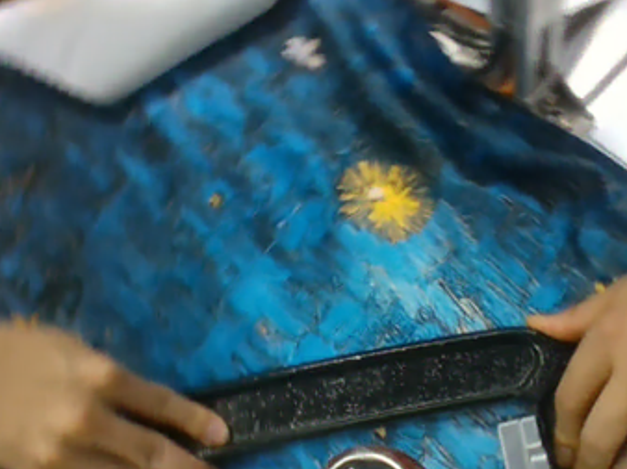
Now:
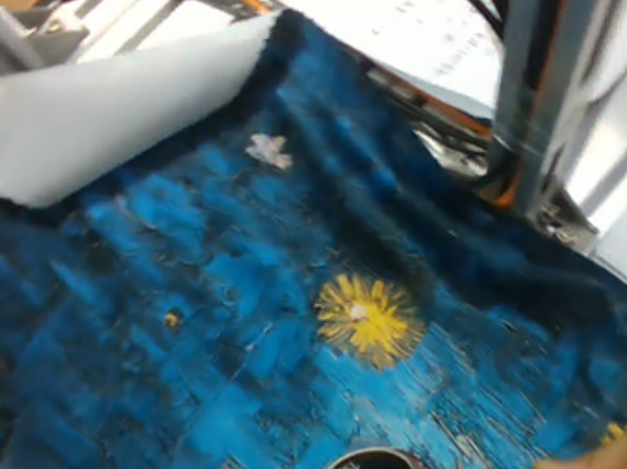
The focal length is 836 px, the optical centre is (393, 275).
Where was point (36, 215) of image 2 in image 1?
[102, 112]
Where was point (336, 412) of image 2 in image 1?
[355, 279]
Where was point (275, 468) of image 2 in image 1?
[302, 326]
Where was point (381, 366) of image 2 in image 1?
[395, 239]
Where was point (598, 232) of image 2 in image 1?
[594, 119]
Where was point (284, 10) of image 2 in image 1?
out of view
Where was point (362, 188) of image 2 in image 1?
[383, 83]
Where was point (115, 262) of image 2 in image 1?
[169, 152]
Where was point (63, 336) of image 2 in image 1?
[125, 215]
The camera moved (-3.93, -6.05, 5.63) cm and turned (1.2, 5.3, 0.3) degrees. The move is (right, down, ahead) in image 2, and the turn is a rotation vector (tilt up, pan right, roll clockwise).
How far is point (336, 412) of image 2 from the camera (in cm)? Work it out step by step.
Match in image 1: (355, 279)
Lens distortion: small
With the camera's turn undone = (355, 279) rotated by (-1.2, -5.3, -0.3) degrees = (277, 297)
Disparity in y = 297 - 412 = -115 px
Pixels from centre = 297 - 275 = 22 px
Depth = (focal length · move down - pixels from centre · move ahead) / disparity = (836 · (-6.05) - 22 · 5.63) / (-115) = (-5057.8 - 123.86) / (-115) = -5181.66 / (-115) = 45.1 cm
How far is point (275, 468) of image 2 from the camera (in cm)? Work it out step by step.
Match in image 1: (302, 326)
Lens distortion: small
With the camera's turn undone = (302, 326) rotated by (-1.2, -5.3, -0.3) degrees = (223, 345)
Disparity in y = 345 - 468 = -123 px
Pixels from centre = 345 - 275 = 70 px
Depth = (focal length · move down - pixels from centre · move ahead) / disparity = (836 · (-6.05) - 70 · 5.63) / (-123) = (-5057.8 - 394.1) / (-123) = -5451.9 / (-123) = 44.3 cm
